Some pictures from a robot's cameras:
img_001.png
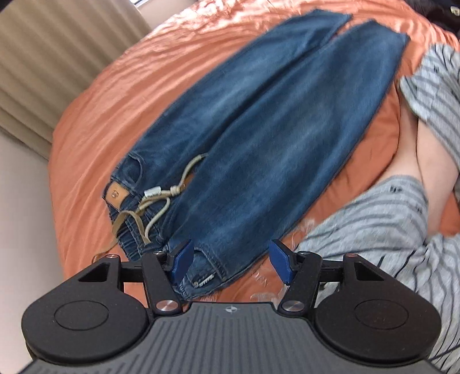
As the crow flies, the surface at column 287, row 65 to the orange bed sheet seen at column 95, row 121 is 664 millimeters.
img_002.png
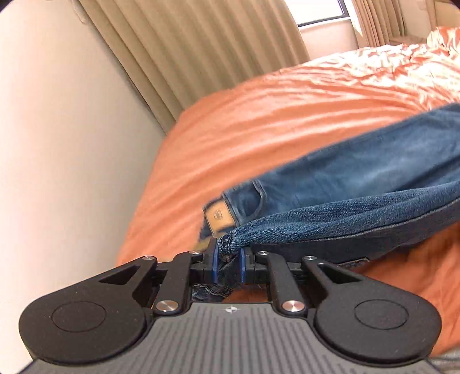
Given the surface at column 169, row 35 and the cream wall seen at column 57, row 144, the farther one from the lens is the surface at column 169, row 35.
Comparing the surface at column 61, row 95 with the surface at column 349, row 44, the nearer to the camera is the surface at column 61, row 95.
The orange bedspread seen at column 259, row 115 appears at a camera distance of 742 millimeters.
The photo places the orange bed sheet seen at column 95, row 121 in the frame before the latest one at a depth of 648 millimeters.
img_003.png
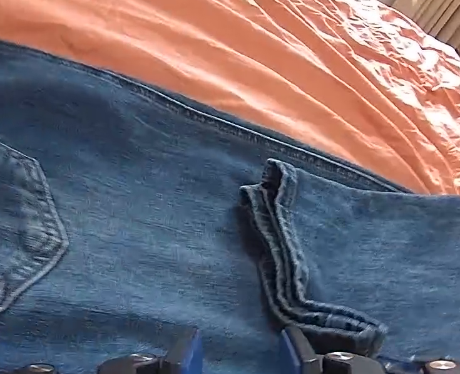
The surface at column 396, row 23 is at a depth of 1059 millimeters.
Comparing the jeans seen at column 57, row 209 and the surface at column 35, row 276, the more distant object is the jeans seen at column 57, row 209.
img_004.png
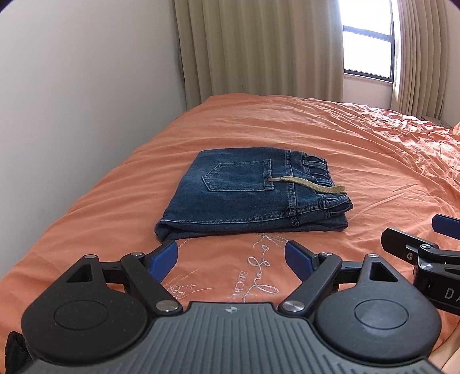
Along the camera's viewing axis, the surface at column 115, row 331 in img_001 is 45 millimeters out.
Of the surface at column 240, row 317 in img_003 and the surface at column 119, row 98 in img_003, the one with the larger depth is the surface at column 119, row 98 in img_003.
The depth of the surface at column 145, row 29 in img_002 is 1285 millimeters.
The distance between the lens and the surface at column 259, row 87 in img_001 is 432 millimeters.
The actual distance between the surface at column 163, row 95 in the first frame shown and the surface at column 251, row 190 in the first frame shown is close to 409 millimeters.
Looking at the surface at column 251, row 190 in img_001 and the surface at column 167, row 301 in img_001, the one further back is the surface at column 251, row 190 in img_001.
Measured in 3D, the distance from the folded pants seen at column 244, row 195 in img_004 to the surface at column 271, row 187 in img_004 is 52 millimeters.
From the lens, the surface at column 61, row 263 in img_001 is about 444 millimeters away.
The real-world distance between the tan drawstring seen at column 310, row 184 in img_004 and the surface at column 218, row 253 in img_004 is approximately 211 millimeters.
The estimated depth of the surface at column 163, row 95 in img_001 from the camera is 549 millimeters.
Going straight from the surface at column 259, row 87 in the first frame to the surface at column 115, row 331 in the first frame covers 485 millimeters.
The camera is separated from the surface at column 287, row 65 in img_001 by 443 millimeters.
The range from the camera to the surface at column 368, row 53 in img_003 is 747 millimeters.
